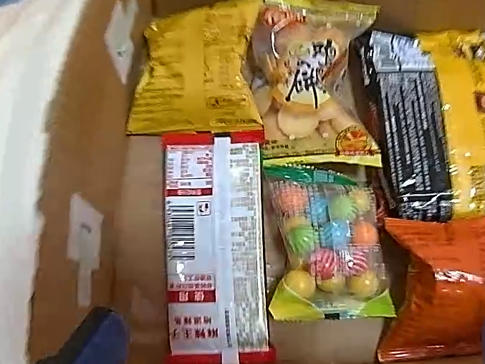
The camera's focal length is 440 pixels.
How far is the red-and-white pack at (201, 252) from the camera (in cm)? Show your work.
Actual size ~ 5.3 cm
Endpoints: (166, 255), (264, 249)
Size in the image = sqrt((264 - 166)**2 + (255 - 249)**2) = 98 px
Distance from the camera = focal length * actual size / size in the image = 440 * 5.3 / 98 = 23.8 cm
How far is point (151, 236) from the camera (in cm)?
23.9
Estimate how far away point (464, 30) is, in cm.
29.3
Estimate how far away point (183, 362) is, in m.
0.212
